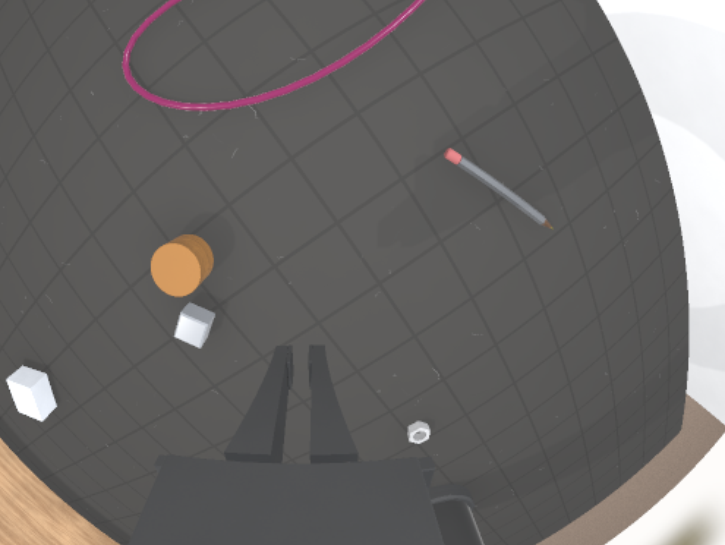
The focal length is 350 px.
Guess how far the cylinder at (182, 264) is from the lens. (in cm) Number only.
21.1

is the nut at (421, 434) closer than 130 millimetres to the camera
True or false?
False.

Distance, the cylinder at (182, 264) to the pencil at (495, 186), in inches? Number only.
9.0

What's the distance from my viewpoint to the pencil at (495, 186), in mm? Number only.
246

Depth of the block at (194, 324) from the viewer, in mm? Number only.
234

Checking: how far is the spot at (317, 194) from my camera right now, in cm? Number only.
24.0

